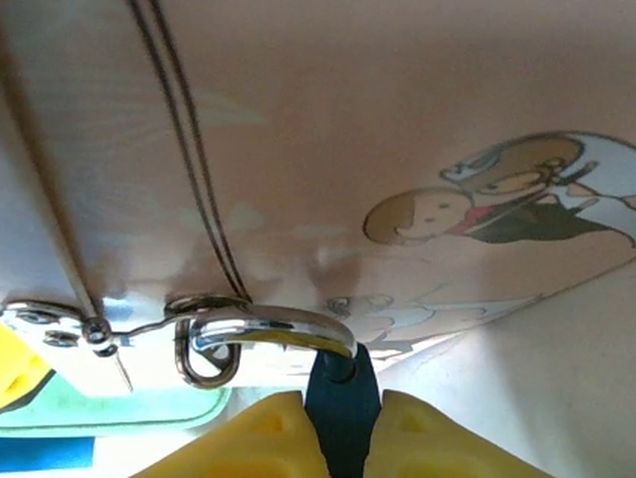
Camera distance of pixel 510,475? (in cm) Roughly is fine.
7 cm.
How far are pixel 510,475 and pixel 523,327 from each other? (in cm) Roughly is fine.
4 cm.
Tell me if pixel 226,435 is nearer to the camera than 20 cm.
Yes.
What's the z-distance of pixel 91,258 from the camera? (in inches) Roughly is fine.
3 in.
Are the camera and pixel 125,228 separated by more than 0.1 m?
No.
